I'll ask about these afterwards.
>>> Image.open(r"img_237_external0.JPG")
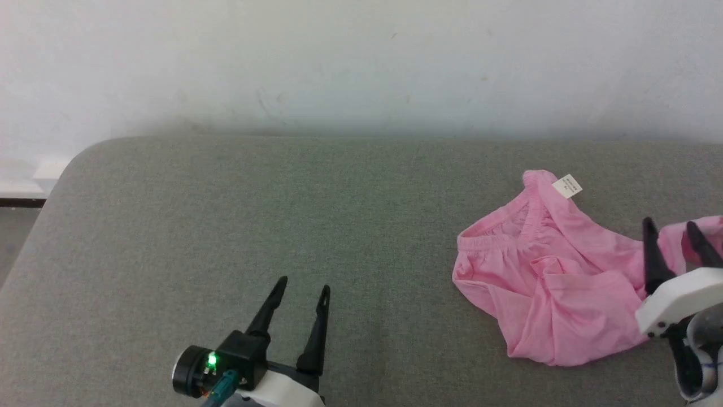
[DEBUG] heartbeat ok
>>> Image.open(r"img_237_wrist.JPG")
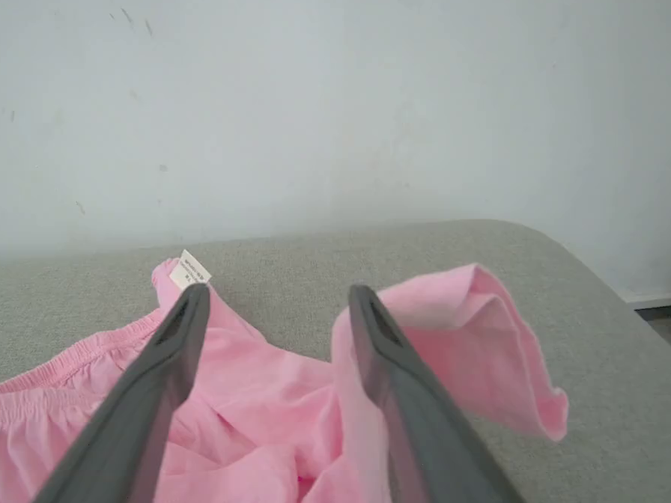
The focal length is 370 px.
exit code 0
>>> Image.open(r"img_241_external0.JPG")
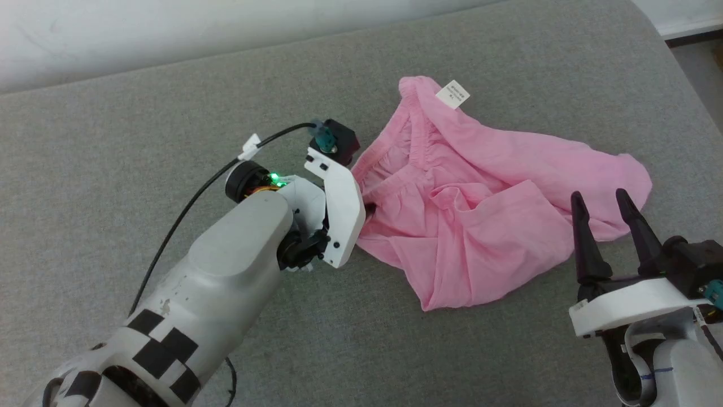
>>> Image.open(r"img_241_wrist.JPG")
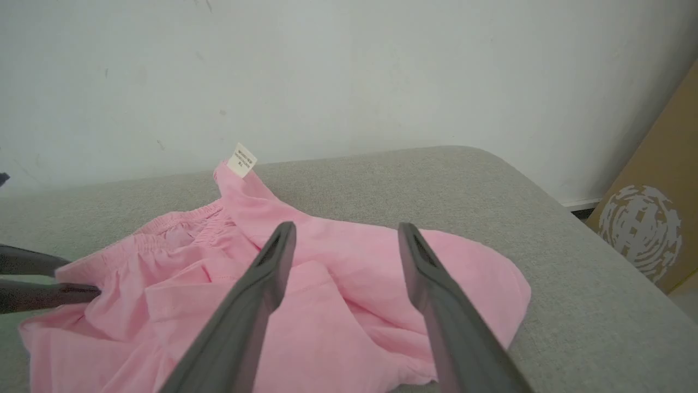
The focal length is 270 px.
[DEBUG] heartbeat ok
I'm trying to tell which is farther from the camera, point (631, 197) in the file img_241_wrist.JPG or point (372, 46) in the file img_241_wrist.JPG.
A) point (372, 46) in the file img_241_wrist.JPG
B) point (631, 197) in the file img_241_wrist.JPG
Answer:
B
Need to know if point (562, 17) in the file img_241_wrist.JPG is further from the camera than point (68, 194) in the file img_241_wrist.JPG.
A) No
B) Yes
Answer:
B
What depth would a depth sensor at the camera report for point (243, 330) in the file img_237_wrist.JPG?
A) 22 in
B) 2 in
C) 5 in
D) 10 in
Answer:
D
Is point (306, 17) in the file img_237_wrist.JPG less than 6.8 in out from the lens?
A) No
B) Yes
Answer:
A
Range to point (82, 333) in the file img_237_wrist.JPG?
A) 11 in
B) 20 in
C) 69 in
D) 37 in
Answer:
A
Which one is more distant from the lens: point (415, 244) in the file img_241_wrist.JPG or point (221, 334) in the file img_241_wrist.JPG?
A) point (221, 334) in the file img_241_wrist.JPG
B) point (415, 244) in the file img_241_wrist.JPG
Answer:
B
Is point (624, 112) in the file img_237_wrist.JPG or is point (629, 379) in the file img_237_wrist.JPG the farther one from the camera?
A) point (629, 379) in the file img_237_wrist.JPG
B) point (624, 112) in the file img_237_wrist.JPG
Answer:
B
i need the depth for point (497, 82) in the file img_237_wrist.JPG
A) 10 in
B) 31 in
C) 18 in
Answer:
C
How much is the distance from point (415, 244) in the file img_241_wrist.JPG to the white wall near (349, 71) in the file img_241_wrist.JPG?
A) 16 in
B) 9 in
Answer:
A
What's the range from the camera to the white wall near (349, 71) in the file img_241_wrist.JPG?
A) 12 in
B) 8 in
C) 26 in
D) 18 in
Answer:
D
